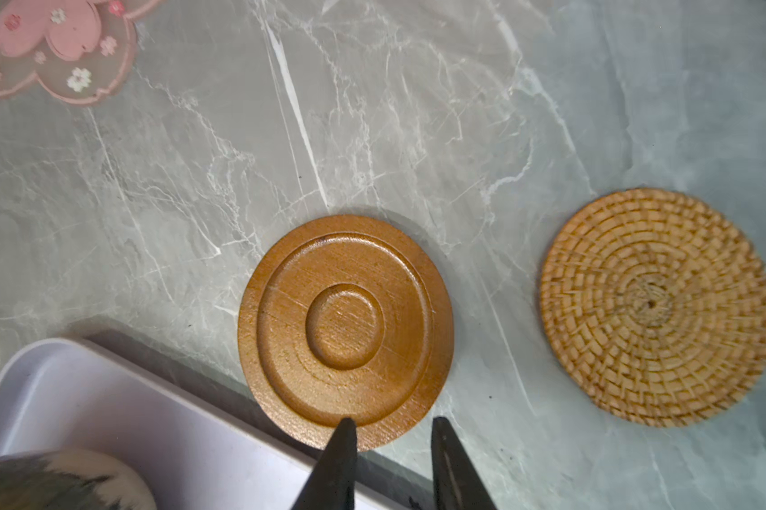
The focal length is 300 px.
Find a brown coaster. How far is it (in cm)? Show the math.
Position in the image: (659, 296)
Endpoints: (575, 379), (741, 233)
Size in pixels = sqrt((741 - 575)**2 + (379 - 233)**2) = 221 px
True size ~ 10.7 cm
Distance = focal length * true size / size in pixels = 300 * 10.7 / 221 = 14.5 cm
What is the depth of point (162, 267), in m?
0.174
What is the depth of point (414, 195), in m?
0.168
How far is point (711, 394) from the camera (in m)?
0.143
